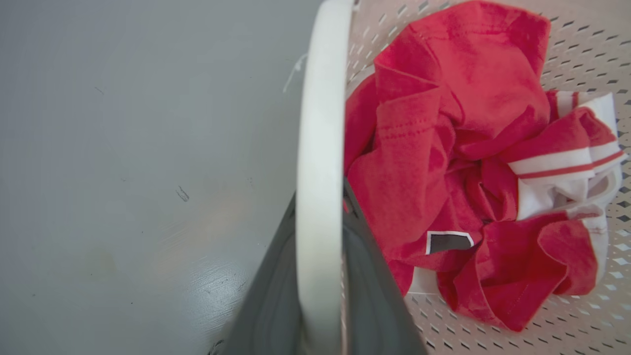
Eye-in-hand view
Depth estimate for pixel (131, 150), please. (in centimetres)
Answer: 20.6 cm.
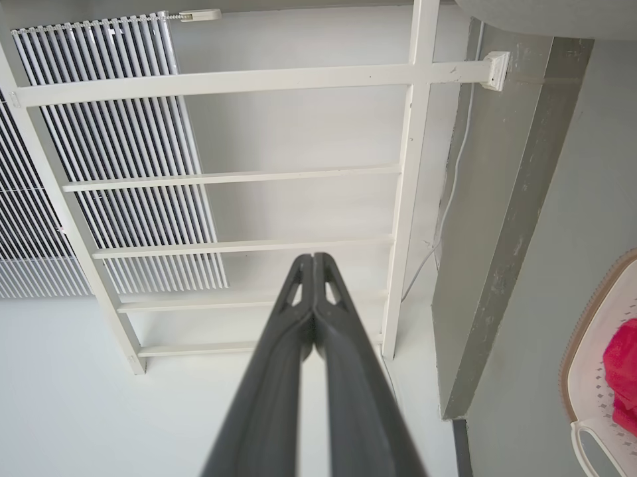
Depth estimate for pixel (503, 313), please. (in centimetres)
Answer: 81.6 cm.
